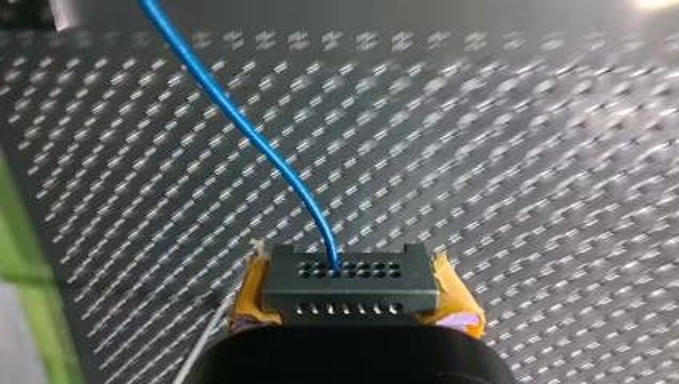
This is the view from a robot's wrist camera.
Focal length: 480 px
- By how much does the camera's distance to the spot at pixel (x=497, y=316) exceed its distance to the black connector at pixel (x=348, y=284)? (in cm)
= 22.4
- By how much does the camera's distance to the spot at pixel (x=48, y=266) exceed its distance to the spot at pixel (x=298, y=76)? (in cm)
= 11.3
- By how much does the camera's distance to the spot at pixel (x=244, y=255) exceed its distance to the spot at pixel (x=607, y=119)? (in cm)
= 9.0
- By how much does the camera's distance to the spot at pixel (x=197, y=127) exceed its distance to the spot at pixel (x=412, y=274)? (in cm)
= 19.3
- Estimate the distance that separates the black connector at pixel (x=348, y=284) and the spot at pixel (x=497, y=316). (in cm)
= 25.7
